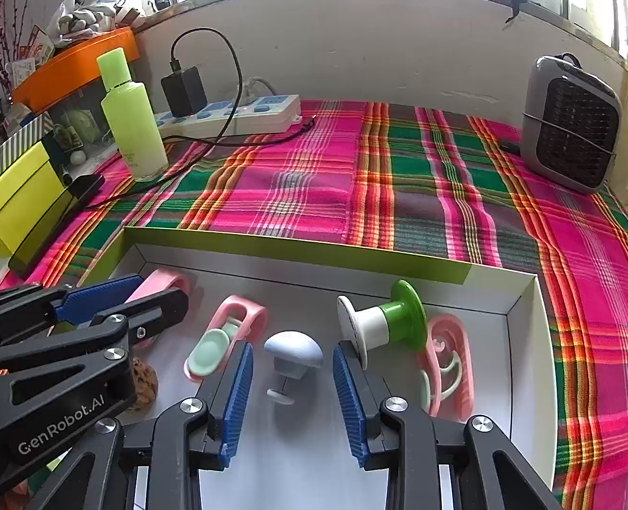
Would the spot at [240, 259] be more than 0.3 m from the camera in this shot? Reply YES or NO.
NO.
